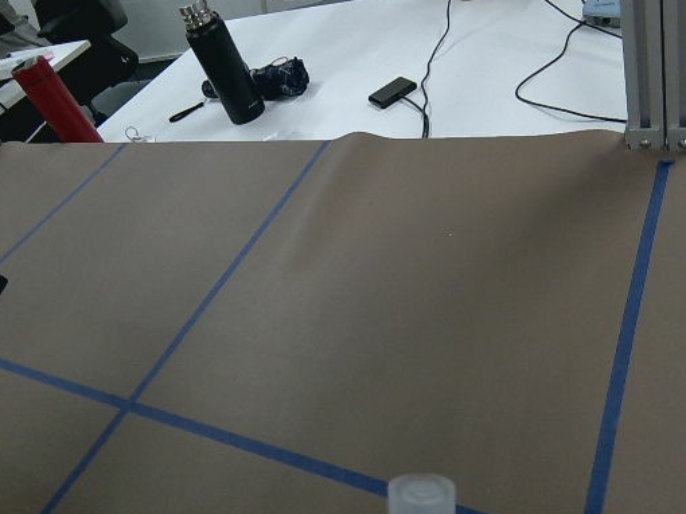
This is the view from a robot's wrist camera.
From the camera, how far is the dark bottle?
Depth: 105.5 cm.

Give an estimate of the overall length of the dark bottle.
I'd put the dark bottle at 22.7 cm.

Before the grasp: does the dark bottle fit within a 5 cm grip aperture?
No

